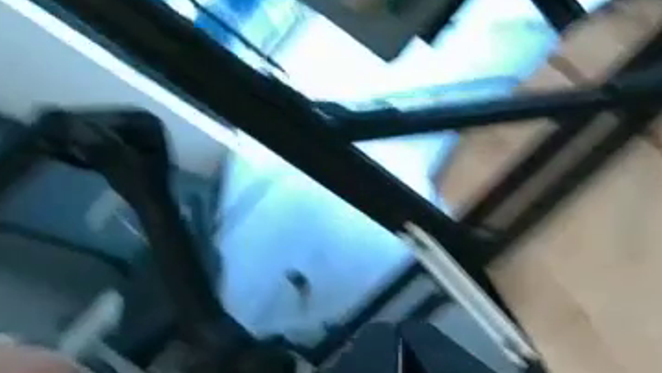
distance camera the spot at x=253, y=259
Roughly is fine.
about 2.87 m
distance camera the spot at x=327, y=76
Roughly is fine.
about 3.06 m
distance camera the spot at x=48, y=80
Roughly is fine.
about 3.18 m
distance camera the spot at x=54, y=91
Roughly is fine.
about 3.21 m
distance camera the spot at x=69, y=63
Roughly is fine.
about 3.18 m
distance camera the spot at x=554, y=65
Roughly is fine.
about 0.67 m
